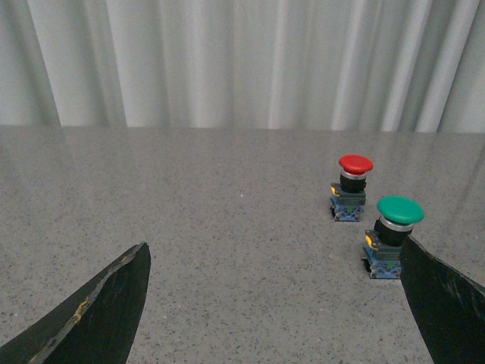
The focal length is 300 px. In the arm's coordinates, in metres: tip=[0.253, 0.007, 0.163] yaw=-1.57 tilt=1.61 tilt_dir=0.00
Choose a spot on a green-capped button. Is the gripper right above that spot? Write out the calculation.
Green-capped button: at (399, 210)
Where the gripper would land: below the image
Offset right in the image ≈ 0.132 m
Offset up in the image ≈ 0.144 m
Image right, in the arm's axes = (cos(yaw), sin(yaw)) = (cos(-1.57), sin(-1.57)) = (0.001, -1.000)
Image up, in the arm's axes = (-sin(yaw), cos(yaw)) = (1.000, 0.001)
Move = offset right × image right + offset up × image up = 0.132 × (0.001, -1.000) + 0.144 × (1.000, 0.001) = (0.144, -0.132) m
New position = tip + move = (0.253, 0.007) + (0.144, -0.132) = (0.397, -0.125) m
Length of the move = √(0.144² + (-0.132)²) = 0.195 m
Lined up (within 0.02 m)? 0.195 ≥ 0.02, so no
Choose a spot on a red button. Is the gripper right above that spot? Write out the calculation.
Red button: at (354, 164)
Where the gripper would land: below the image
Offset right in the image ≈ 0.121 m
Offset up in the image ≈ 0.234 m
Image right, in the arm's axes = (cos(yaw), sin(yaw)) = (cos(-1.57), sin(-1.57)) = (0.001, -1.000)
Image up, in the arm's axes = (-sin(yaw), cos(yaw)) = (1.000, 0.001)
Move = offset right × image right + offset up × image up = 0.121 × (0.001, -1.000) + 0.234 × (1.000, 0.001) = (0.234, -0.121) m
New position = tip + move = (0.253, 0.007) + (0.234, -0.121) = (0.487, -0.114) m
Length of the move = √(0.234² + (-0.121)²) = 0.263 m
Lined up (within 0.02 m)? 0.263 ≥ 0.02, so no
